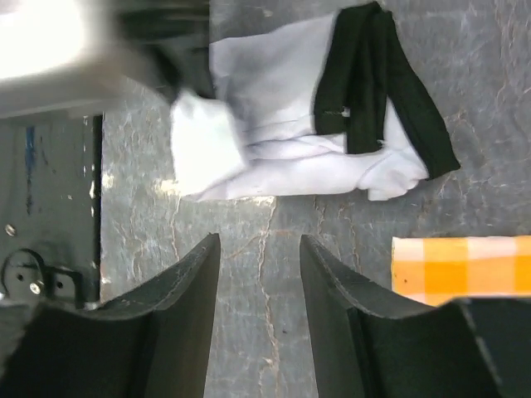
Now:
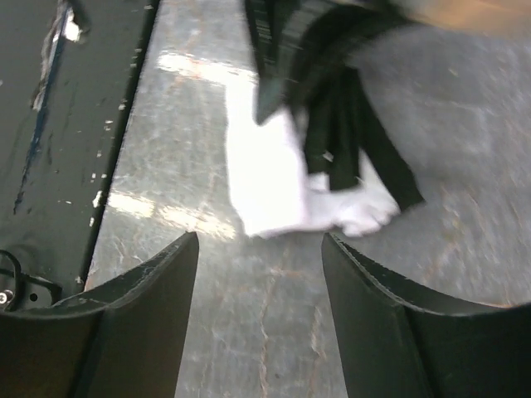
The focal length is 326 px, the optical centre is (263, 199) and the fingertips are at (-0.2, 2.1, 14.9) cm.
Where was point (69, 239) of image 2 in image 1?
[78, 230]
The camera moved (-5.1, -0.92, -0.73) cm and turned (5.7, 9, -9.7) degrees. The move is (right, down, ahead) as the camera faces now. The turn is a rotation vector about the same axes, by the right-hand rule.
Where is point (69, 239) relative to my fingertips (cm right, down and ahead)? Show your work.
In image 1: (78, 230)
Lens distortion: small
Without the rotation = (78, 230) rotated by (-5.7, -9, 9.7) degrees = (-5, 228)
Shift in x = -5 - 69 = -74 px
Pixels from centre = -5 - 263 = -268 px
Depth = (focal length · move right - pixels from centre · move ahead) / shift = (326 · (-5.1) - (-268) · (-0.73)) / (-74) = (-1662.6 - 195.64) / (-74) = -1858.24 / (-74) = 25.1 cm
Right of the camera ≈ -15.2 cm
Down from the camera ≈ 3.1 cm
Offset = (right, down, depth) - fingertips = (-15.2, 3.1, 25.1) - (-0.2, 2.1, 14.9) = (-15.0, 1.0, 10.2) cm
Between the fingers? no
